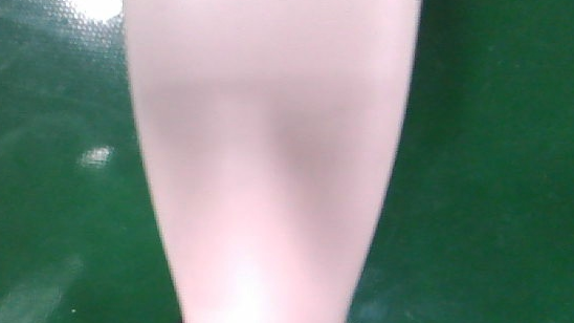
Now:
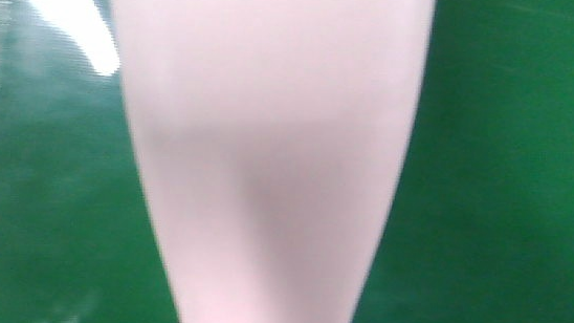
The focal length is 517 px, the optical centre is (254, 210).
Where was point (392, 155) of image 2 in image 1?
moved
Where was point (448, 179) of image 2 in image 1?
[515, 121]
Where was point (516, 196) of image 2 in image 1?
out of view
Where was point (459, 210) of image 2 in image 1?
[527, 173]
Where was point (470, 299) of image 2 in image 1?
[531, 312]
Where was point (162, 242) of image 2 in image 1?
moved
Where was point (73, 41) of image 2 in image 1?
out of view
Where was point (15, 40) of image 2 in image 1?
out of view
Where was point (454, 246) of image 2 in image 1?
[512, 232]
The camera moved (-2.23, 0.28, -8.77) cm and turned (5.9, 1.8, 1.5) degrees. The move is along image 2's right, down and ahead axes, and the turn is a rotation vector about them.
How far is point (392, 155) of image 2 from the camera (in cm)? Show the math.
Match in image 1: it moved, so can't triangulate
Estimated depth ~ 9.1 cm
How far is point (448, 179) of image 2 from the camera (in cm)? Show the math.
Match in image 1: (515, 121)
Lens distortion: small
Without the rotation = (515, 121) rotated by (-5.9, -1.8, -1.5) degrees = (490, 170)
Shift in x = 490 - 448 = 42 px
Pixels from centre = 490 - 254 = 236 px
Depth = (focal length * move right - pixels from centre * move ahead) / shift = (517 * (-2.23) - 236 * (-8.77)) / 42 = (-1152.91 - (-2069.72)) / 42 = 916.81 / 42 = 21.8 cm
